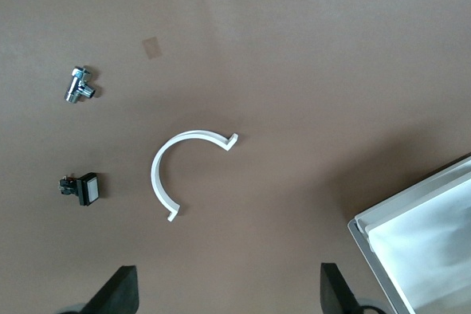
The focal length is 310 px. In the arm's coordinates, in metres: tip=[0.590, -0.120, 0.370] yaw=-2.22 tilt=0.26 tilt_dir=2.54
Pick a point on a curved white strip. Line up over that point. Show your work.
Curved white strip: at (225, 143)
Where the gripper would land: (240, 114)
Gap right in the picture ≈ -0.026 m
Gap up in the picture ≈ -0.046 m
Picture right, in the arm's axes = (cos(yaw), sin(yaw)) = (cos(-2.22), sin(-2.22)) = (-0.605, -0.797)
Picture up, in the arm's axes = (-sin(yaw), cos(yaw)) = (0.797, -0.605)
Move = gap right * picture right + gap up * picture up = -0.026 * (-0.605, -0.797) + (-0.046) * (0.797, -0.605) = (-0.021, 0.049) m
New position = tip + move = (0.590, -0.120) + (-0.021, 0.049) = (0.569, -0.071) m
Length of the move = sqrt((-0.021)^2 + 0.049^2) = 0.053 m
Lined up before the move (within 0.02 m)? 0.053 >= 0.02, so no
